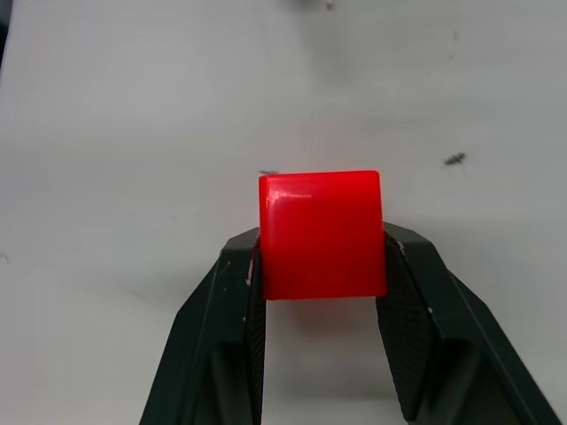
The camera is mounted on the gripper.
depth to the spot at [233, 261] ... 74 mm.
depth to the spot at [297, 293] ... 79 mm.
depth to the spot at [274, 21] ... 130 mm.
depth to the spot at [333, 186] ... 81 mm.
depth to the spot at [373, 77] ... 123 mm.
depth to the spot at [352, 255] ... 79 mm.
